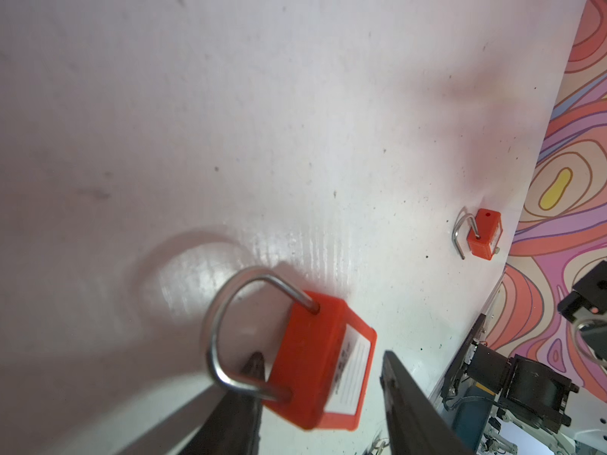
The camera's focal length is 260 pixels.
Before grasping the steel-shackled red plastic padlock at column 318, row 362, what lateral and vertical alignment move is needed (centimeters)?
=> 0.1 to the left, 1.1 up
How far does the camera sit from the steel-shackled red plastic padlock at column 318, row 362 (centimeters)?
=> 8.5
